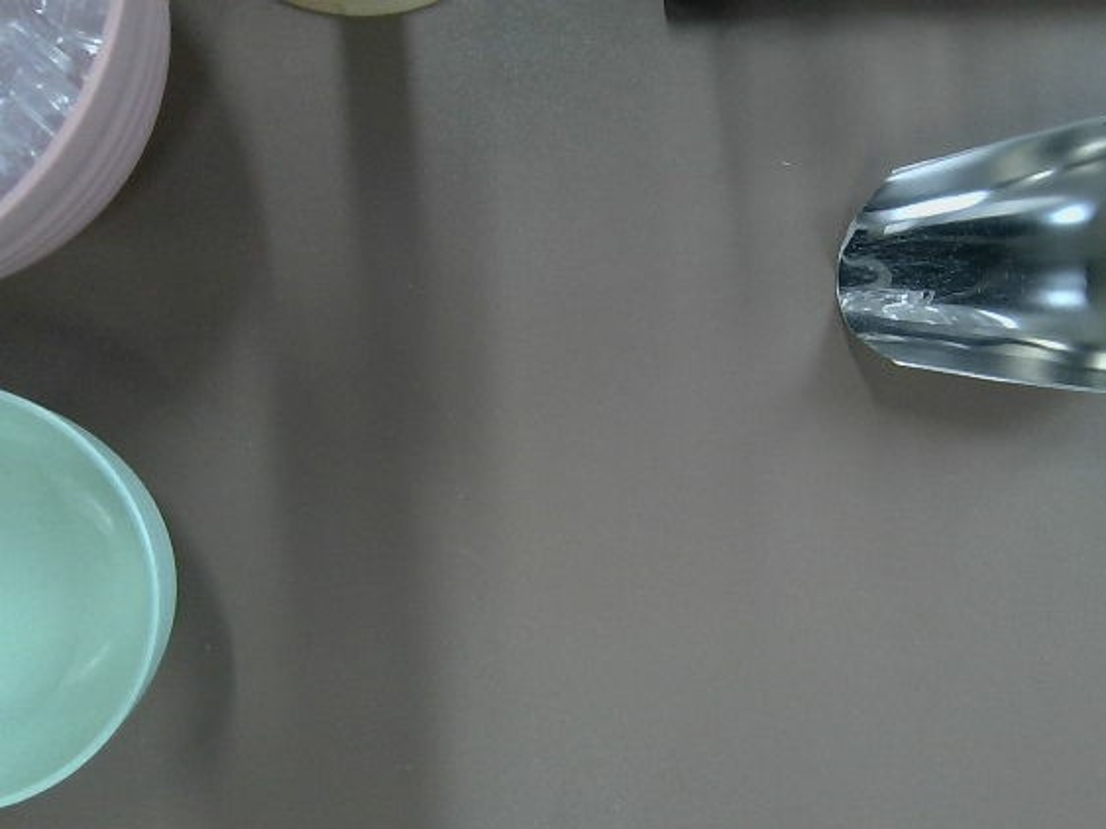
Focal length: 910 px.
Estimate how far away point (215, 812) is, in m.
0.34
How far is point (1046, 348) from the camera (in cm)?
33.2
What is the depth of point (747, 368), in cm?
34.5
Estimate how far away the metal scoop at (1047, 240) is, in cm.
33.7
